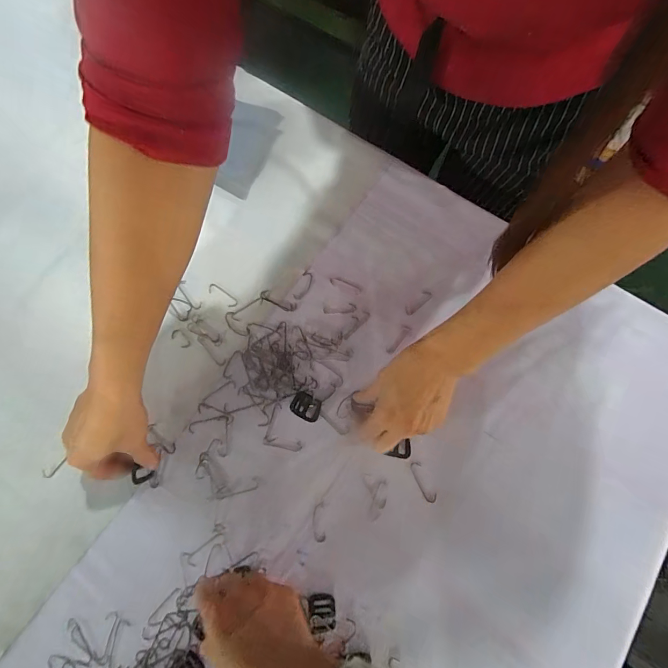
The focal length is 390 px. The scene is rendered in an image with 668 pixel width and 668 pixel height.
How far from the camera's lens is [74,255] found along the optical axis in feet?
1.564

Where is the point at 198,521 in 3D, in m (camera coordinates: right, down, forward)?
(-0.138, 0.190, 0.392)

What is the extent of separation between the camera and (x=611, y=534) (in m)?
0.394

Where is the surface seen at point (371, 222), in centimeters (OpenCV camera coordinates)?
(4.8, -14.2, 49.1)

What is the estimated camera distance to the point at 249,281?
1.545 ft

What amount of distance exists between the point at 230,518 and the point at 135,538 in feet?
0.314

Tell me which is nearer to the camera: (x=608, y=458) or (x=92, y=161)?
(x=92, y=161)

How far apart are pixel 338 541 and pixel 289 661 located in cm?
11.6

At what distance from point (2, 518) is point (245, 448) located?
0.808 feet

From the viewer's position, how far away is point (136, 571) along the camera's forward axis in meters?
0.379

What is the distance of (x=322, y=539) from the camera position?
15.31 inches

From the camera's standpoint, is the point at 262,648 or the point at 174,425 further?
the point at 174,425

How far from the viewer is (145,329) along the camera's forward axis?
0.305 metres

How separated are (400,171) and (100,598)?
1.906 ft

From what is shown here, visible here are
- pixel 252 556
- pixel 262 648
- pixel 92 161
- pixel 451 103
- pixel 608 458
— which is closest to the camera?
pixel 92 161

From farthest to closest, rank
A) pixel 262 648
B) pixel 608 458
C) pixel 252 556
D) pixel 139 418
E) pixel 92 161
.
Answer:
1. pixel 608 458
2. pixel 252 556
3. pixel 139 418
4. pixel 262 648
5. pixel 92 161

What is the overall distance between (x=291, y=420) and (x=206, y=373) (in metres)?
0.110

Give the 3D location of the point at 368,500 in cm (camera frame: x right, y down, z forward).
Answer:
(3.6, 17.3, 40.3)

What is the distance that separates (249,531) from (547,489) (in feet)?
1.028

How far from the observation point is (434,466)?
0.411m

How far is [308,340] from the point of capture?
17.63 inches

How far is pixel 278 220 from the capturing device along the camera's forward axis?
49.3 cm

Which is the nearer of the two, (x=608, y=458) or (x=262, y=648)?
(x=262, y=648)
